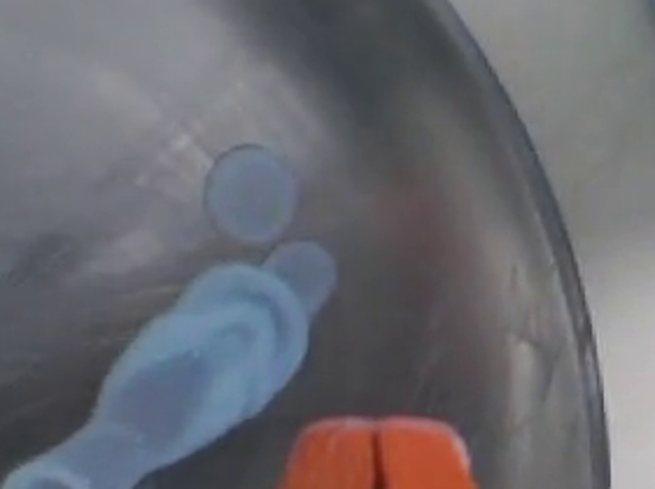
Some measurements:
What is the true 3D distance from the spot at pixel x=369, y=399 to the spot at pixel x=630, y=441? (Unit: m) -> 0.050 metres.
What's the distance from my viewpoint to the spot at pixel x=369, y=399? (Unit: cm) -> 19.0 centimetres.
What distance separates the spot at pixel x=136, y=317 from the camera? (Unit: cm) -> 18.2 centimetres.
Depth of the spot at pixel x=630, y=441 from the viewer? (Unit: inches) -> 8.0 inches.
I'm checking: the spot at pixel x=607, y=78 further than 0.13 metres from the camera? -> Yes.
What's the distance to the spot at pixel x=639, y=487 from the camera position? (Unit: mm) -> 205 millimetres.
